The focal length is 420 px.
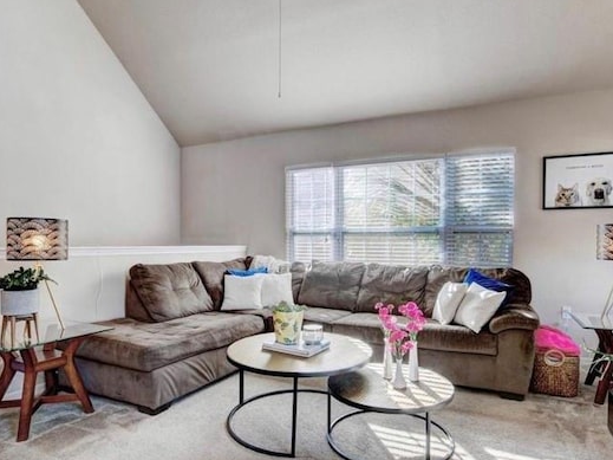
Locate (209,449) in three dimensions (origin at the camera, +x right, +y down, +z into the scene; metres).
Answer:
(-0.52, 1.18, 2.26)

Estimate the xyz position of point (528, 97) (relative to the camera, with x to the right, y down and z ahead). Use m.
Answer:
(2.08, -1.24, 3.98)

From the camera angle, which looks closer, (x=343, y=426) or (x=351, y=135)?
(x=343, y=426)

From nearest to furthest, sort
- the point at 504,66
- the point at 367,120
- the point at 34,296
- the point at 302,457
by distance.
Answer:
the point at 302,457
the point at 34,296
the point at 504,66
the point at 367,120

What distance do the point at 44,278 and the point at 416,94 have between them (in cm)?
356

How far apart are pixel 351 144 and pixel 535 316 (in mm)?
2672

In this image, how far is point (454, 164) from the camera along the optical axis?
4279 mm

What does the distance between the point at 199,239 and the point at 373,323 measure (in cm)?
310

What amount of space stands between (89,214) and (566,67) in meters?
4.75

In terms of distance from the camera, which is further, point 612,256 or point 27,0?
point 27,0

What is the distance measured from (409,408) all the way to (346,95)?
331 cm

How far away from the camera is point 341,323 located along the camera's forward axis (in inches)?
141

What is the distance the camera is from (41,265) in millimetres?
3236

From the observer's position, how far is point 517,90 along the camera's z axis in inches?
155

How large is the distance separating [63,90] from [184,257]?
2.03m

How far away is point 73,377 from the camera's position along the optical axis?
274 cm

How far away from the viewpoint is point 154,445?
2.32 meters

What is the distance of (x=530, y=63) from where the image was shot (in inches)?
143

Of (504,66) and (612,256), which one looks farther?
(504,66)

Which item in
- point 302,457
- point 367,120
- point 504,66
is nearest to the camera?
point 302,457

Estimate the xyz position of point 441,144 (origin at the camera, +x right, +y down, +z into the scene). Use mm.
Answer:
(1385, -873, 4355)

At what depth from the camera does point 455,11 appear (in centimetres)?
337

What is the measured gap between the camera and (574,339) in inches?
151
